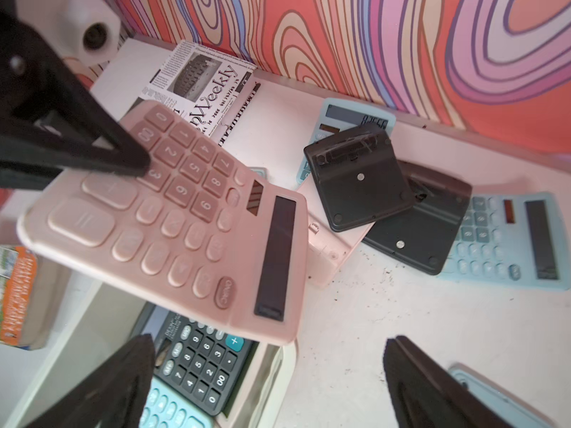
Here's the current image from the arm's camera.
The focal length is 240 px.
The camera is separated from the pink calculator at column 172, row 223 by 13.1 cm.
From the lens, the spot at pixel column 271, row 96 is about 47.0 cm away.
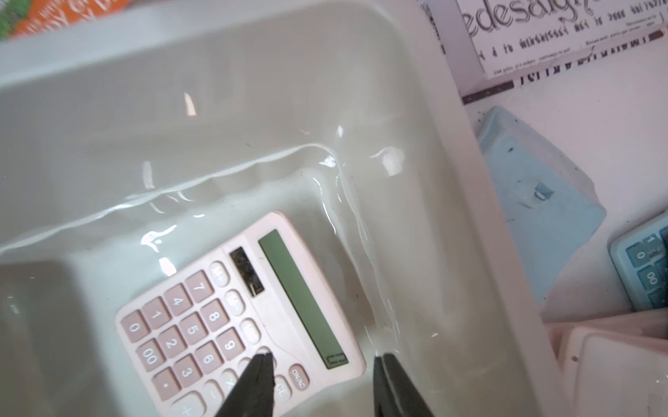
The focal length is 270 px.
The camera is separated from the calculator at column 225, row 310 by 17.6 cm.
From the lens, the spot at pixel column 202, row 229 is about 19.8 cm away.
